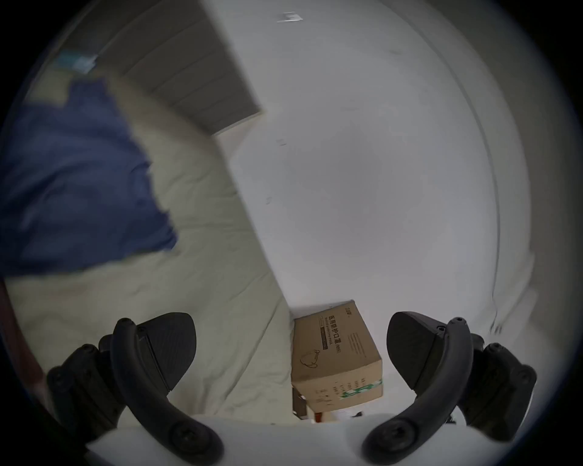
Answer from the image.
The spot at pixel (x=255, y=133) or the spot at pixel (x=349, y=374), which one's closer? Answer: the spot at pixel (x=349, y=374)
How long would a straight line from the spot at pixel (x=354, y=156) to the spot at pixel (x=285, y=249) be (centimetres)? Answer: 80.3 cm
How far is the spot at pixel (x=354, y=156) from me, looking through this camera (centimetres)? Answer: 105.3 cm
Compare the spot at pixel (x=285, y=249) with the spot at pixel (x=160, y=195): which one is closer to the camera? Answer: the spot at pixel (x=160, y=195)
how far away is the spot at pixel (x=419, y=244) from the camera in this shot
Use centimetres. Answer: 114.7 cm
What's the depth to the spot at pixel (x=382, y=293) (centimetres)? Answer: 122.5 cm
